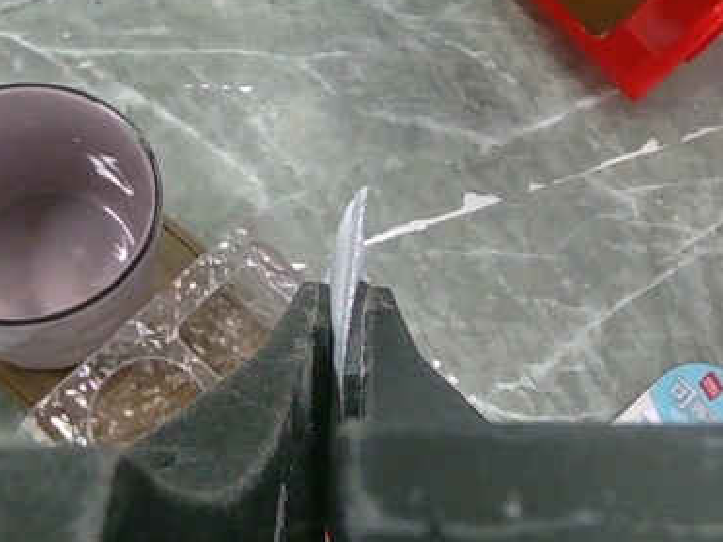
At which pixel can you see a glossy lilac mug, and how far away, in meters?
(20, 224), 0.358 meters

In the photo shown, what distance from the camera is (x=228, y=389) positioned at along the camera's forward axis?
3.82 inches

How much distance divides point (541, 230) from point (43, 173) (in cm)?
25.2

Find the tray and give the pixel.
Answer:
[172,249]

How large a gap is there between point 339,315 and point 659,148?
412 mm

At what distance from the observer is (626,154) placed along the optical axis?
1.576ft

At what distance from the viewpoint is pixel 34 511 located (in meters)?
0.033

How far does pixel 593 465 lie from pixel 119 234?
349 mm

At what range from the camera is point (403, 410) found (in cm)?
8.8

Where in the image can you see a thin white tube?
(350, 249)

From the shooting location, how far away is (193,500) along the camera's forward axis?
1.77 inches

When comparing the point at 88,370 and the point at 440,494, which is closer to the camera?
the point at 440,494

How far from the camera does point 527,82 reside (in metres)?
0.482

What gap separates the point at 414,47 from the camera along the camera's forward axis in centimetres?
47.2

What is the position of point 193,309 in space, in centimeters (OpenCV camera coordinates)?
(-5.7, 1.3, 29.1)

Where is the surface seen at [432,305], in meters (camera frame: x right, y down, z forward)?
(0.036, 0.017, 0.426)

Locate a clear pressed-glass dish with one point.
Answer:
(168, 358)

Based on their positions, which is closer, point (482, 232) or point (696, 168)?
point (482, 232)

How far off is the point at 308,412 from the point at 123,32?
394 millimetres

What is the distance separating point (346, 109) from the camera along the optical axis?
0.451 m

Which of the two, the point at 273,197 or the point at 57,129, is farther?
the point at 273,197
